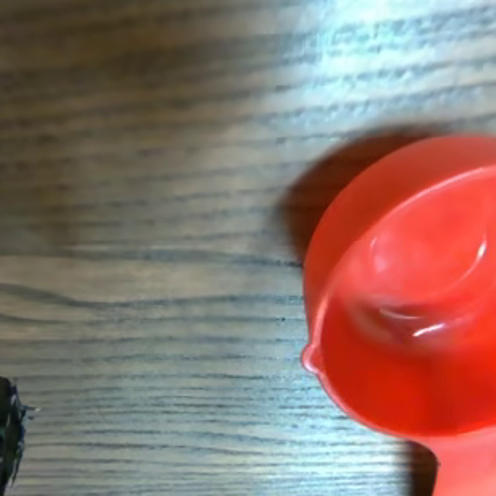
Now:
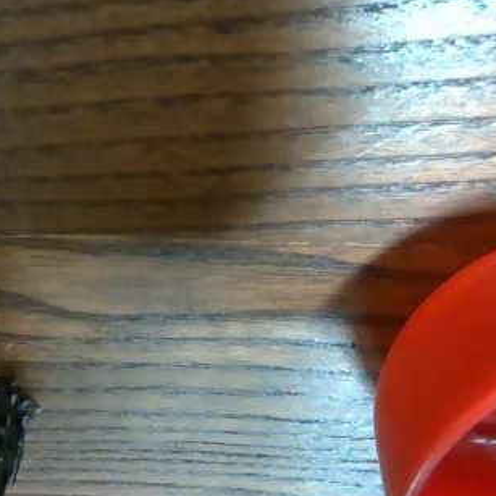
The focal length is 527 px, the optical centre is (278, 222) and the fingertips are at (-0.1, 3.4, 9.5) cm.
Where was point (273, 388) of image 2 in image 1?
[227, 353]
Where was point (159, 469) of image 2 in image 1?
[144, 419]
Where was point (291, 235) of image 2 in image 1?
[235, 241]
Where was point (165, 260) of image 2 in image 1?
[145, 262]
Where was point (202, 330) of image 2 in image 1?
[174, 312]
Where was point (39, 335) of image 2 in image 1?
[55, 320]
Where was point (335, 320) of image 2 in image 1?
[270, 302]
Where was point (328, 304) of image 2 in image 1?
[265, 289]
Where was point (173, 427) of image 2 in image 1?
[154, 386]
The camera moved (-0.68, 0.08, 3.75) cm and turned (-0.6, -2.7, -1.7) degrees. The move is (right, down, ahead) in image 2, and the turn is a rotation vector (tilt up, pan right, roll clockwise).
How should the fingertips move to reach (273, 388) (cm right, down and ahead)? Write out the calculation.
Same point in image 1: (227, 353)
Lens distortion: small
Corrected for the turn = (227, 353) rotated by (0.6, 2.7, 1.7) degrees = (248, 346)
Disparity in y = 346 - 388 = -42 px
Pixels from centre = 346 - 222 = 124 px
Depth = (focal length * move down - pixels from centre * move ahead) / disparity = (527 * 0.08 - 124 * 3.75) / (-42) = (42.16 - 465) / (-42) = -422.84 / (-42) = 10.1 cm
Right of the camera = (x - centre x) * depth / focal length = (273 - 278) * 10.1 / 527 = -0.1 cm
Down from the camera = (y - centre y) * depth / focal length = (388 - 222) * 10.1 / 527 = 3.2 cm
Offset = (right, down, depth) - fingertips = (-0.1, 3.2, 10.1) - (-0.1, 3.4, 9.5) = (0.0, -0.2, 0.6) cm
Between the fingers? maybe
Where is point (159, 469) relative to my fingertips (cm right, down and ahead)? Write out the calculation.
Same point in image 1: (144, 419)
Lens distortion: small
Corrected for the turn = (144, 419) rotated by (0.6, 2.7, 1.7) degrees = (165, 407)
Disparity in y = 407 - 469 = -62 px
Pixels from centre = 407 - 222 = 185 px
Depth = (focal length * move down - pixels from centre * move ahead) / disparity = (527 * 0.08 - 185 * 3.75) / (-62) = (42.16 - 693.75) / (-62) = -651.59 / (-62) = 10.5 cm
Right of the camera = (x - centre x) * depth / focal length = (159 - 278) * 10.5 / 527 = -2.4 cm
Down from the camera = (y - centre y) * depth / focal length = (469 - 222) * 10.5 / 527 = 4.9 cm
Offset = (right, down, depth) - fingertips = (-2.4, 4.9, 10.5) - (-0.1, 3.4, 9.5) = (-2.3, 1.5, 1.0) cm
Between the fingers? no
